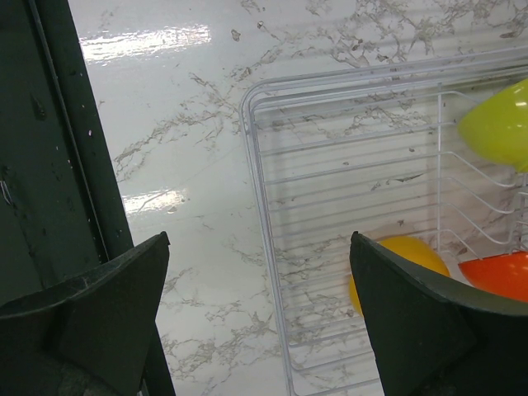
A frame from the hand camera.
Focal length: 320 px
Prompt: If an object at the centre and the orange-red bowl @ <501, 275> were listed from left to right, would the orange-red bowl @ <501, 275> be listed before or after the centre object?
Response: after

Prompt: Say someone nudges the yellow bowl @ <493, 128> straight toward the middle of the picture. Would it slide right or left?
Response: left

